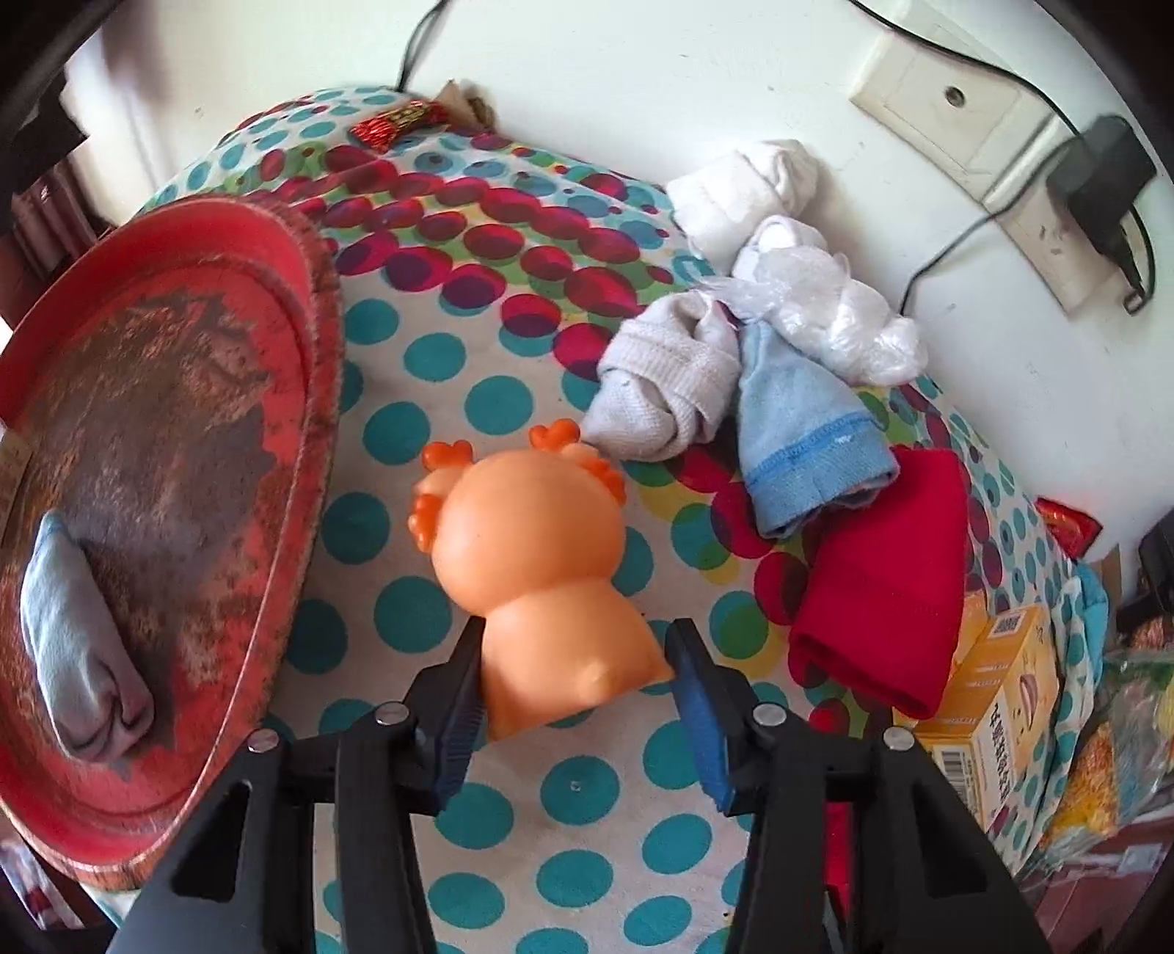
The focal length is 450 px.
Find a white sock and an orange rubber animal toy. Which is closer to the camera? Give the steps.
White sock: pixel (668, 382), depth ≈ 14.1 cm
Orange rubber animal toy: pixel (535, 557), depth ≈ 10.1 cm
Depths: 10.1 < 14.1
Answer: orange rubber animal toy
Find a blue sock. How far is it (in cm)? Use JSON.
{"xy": [807, 448], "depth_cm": 12.8}
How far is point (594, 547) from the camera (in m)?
0.109
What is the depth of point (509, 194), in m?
0.207
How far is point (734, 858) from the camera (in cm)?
12.0
